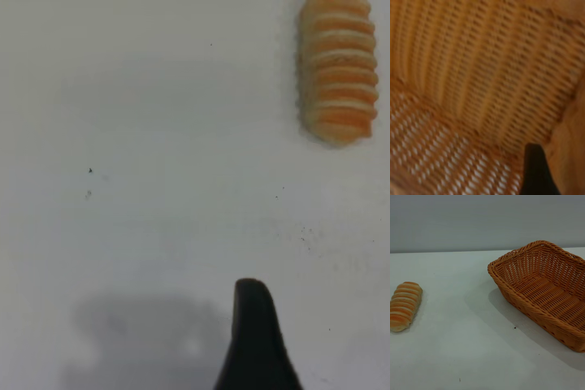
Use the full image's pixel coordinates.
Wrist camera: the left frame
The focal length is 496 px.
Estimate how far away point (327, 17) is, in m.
0.434
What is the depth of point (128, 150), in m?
0.446
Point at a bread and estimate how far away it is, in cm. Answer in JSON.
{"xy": [338, 70], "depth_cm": 42.0}
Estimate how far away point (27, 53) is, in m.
0.466
